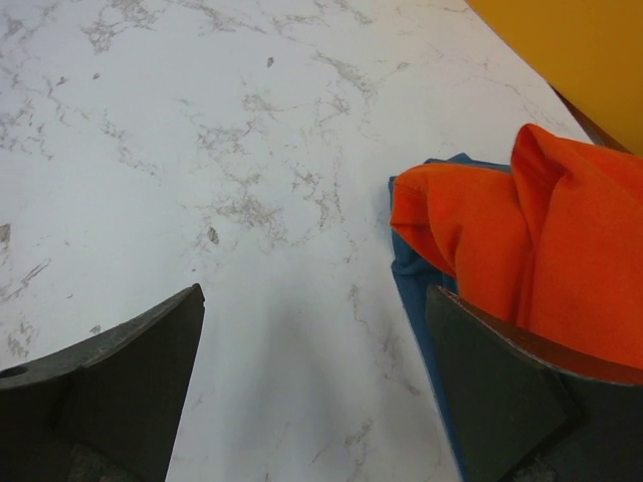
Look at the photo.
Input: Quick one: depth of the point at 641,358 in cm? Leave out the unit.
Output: 14.1
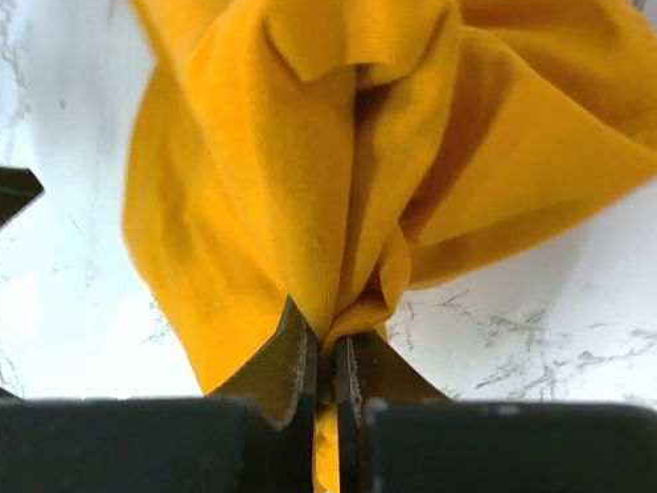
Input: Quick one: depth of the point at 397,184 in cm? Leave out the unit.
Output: 10.8
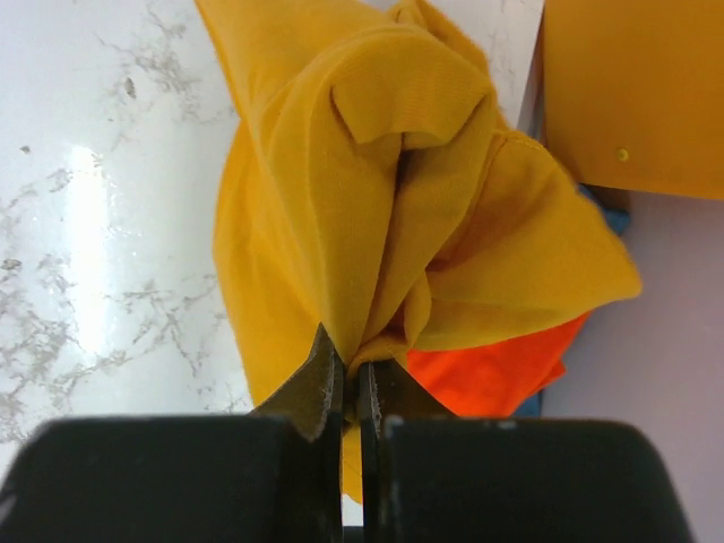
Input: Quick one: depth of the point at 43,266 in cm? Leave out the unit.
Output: 31.3
